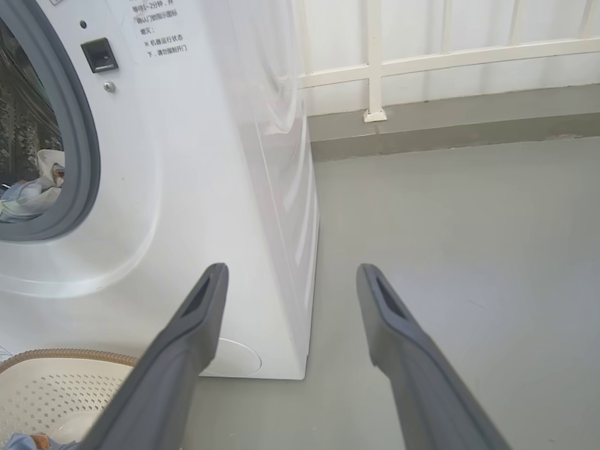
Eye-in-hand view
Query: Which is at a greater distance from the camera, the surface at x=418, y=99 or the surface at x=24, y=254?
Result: the surface at x=418, y=99
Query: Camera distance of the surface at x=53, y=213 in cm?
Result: 31.0 cm
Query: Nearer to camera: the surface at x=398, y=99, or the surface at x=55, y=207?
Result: the surface at x=55, y=207
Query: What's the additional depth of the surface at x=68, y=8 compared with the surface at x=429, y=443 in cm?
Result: 14.1 cm
